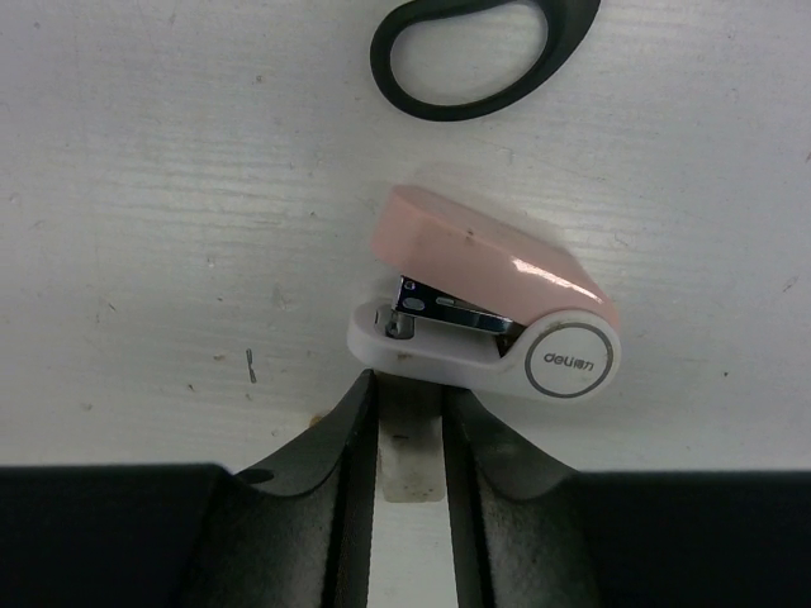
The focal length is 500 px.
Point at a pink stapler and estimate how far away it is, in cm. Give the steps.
Pixel: (497, 310)
Edge pixels: (399, 279), (617, 338)
Size in the image = √((617 − 399)² + (338 − 279)²) = 226 px
Real size ≈ 5.3 cm
Distance from the camera = focal length × real size ÷ size in the image = 500 × 5.3 ÷ 226 = 11.7 cm
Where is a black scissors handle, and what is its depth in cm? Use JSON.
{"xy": [567, 28], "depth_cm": 10.8}
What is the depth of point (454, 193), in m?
0.128
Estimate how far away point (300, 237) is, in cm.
13.3
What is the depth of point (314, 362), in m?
0.151
